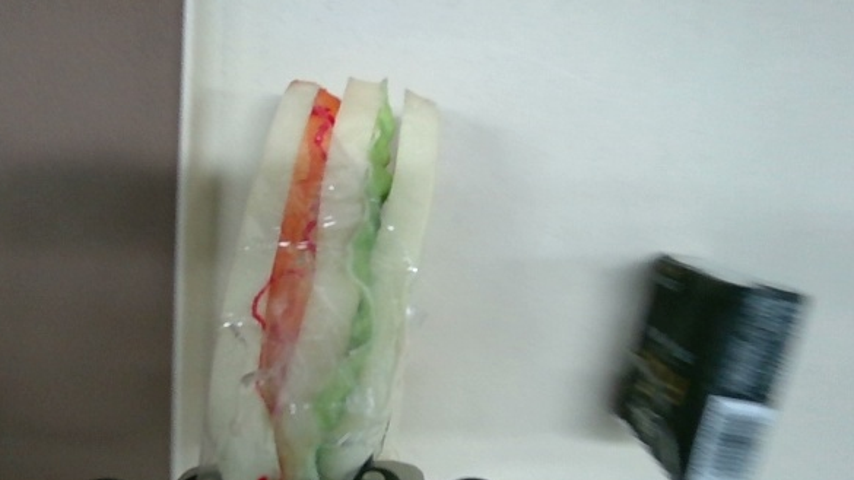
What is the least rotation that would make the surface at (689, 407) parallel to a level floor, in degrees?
90 deg.

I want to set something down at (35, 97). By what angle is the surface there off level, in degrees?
0 deg.

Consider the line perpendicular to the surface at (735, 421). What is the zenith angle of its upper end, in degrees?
7 deg.

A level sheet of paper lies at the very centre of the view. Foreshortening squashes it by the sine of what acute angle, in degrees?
79 deg.

